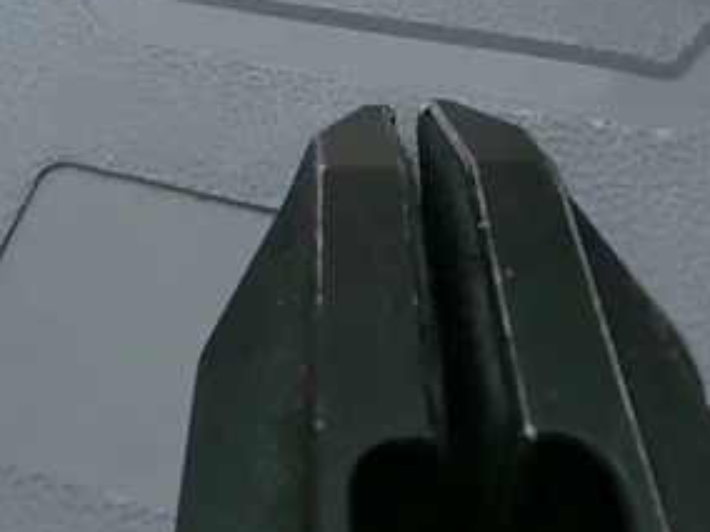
In camera coordinates, the spot at pixel x=51, y=465 has a depth of 91 millimetres.
Of the spot at pixel x=371, y=323 and the spot at pixel x=113, y=168, the one sitting further away is the spot at pixel x=113, y=168.
Measured from the camera, the spot at pixel x=121, y=263 sits behind the spot at pixel x=283, y=373 by 40 millimetres.
